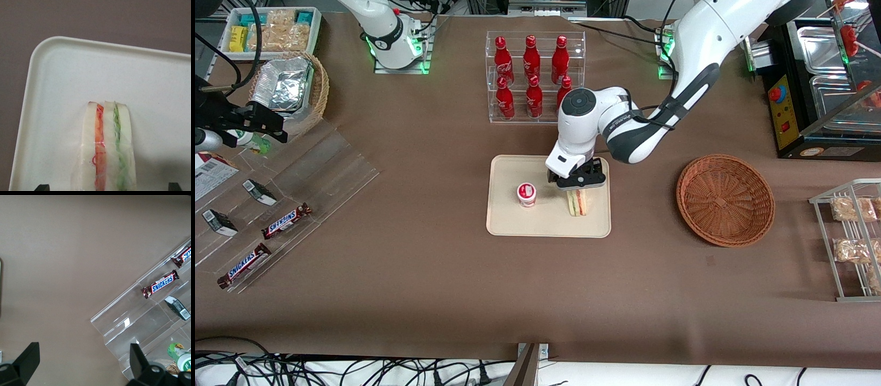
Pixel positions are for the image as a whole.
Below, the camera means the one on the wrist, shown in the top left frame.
hand-frame displacement to the sandwich seen at x=106, y=166 - 2 millimetres to the left; 8 millimetres up; 2 millimetres forward
